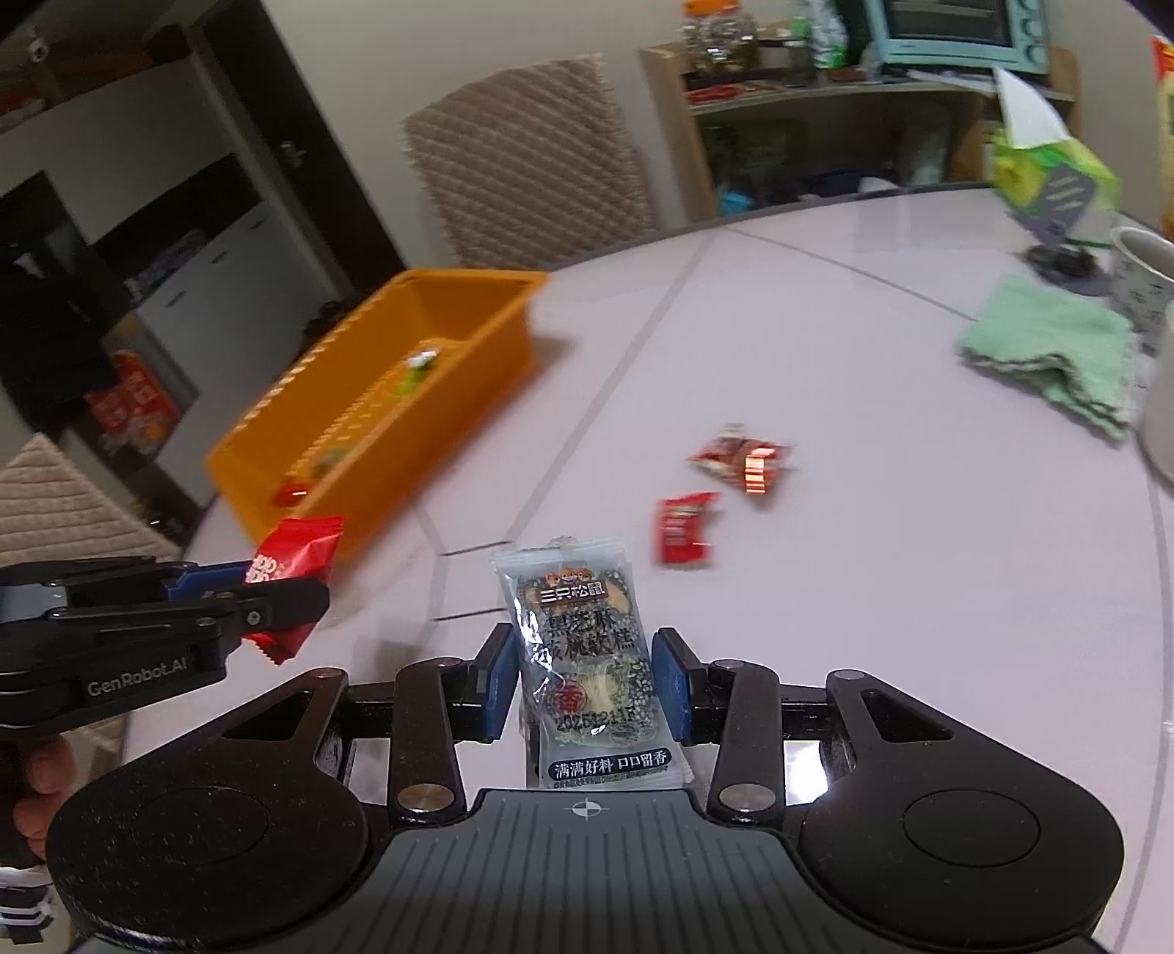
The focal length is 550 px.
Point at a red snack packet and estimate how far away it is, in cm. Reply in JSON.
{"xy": [679, 518], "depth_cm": 26.1}
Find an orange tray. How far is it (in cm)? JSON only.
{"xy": [475, 310], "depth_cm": 44.4}
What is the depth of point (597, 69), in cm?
77.8
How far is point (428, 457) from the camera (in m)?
0.378
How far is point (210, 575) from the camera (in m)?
0.190
